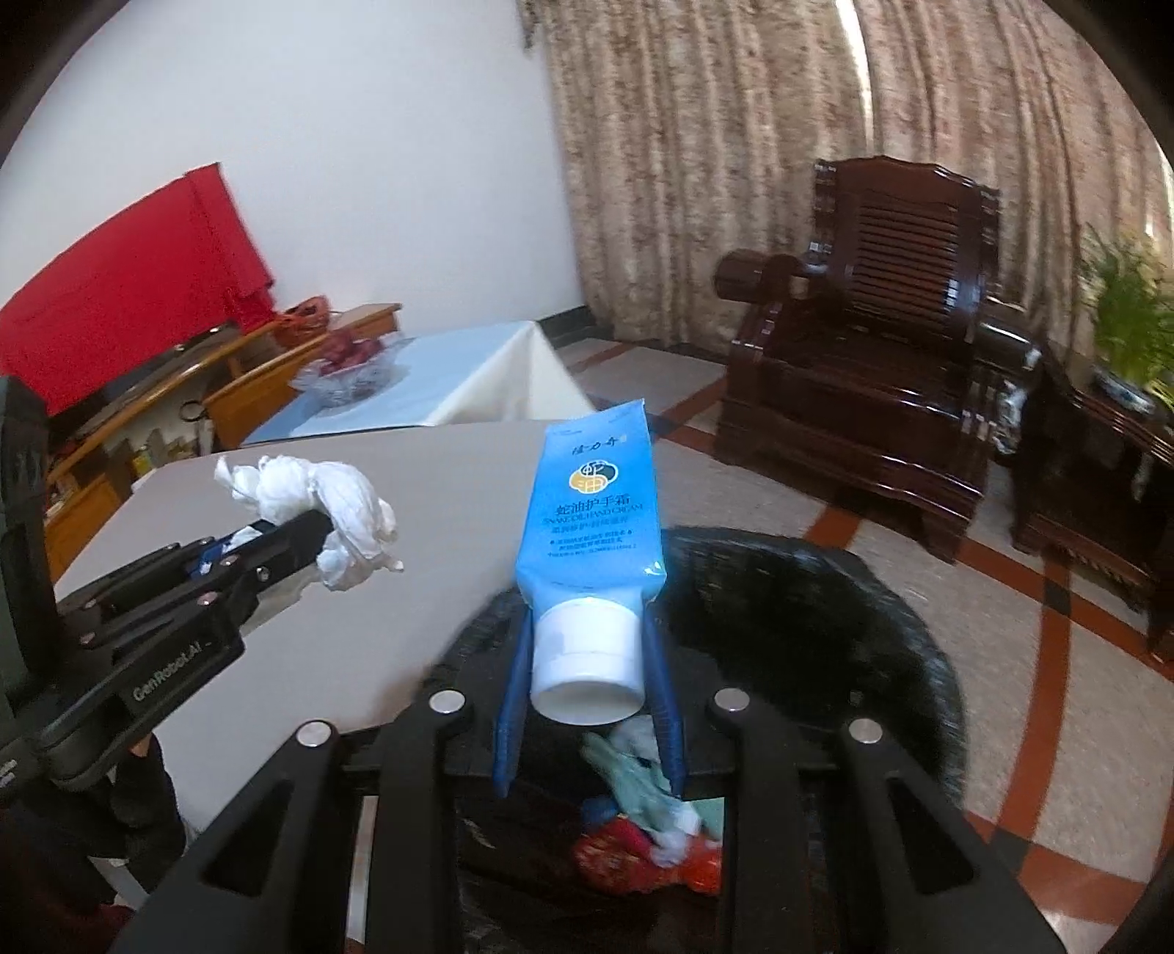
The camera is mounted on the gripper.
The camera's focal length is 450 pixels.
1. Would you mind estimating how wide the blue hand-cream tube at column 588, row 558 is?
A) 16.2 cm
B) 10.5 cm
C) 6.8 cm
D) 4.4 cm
D
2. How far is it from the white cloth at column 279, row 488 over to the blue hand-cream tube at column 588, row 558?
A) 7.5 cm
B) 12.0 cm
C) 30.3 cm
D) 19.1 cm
B
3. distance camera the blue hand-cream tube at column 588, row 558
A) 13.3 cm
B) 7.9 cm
A
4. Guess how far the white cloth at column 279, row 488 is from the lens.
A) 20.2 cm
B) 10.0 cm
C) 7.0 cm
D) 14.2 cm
D
